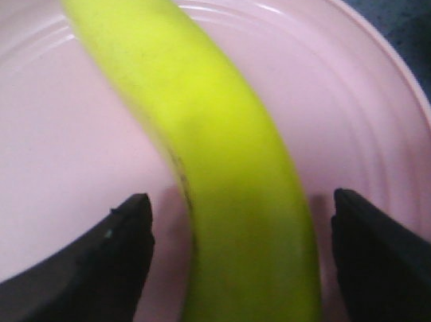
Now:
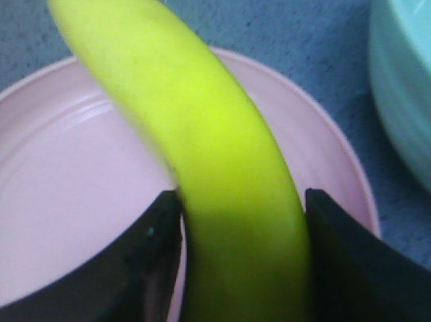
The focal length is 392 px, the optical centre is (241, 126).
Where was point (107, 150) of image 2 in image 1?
hidden
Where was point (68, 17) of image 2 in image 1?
moved
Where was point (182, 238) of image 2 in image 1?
on the gripper
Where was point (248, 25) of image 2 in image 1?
out of view
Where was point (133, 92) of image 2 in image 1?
moved
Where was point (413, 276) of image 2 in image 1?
on the gripper
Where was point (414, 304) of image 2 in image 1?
on the gripper
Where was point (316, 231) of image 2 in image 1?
on the gripper
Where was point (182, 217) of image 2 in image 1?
on the gripper
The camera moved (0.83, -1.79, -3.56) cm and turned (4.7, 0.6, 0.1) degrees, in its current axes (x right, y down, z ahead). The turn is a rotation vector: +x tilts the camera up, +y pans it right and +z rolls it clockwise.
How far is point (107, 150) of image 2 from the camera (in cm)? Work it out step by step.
In image 1: hidden, so can't triangulate
Depth: about 19.9 cm
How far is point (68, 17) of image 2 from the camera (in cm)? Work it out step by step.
In image 1: it moved, so can't triangulate
Depth: about 12.2 cm
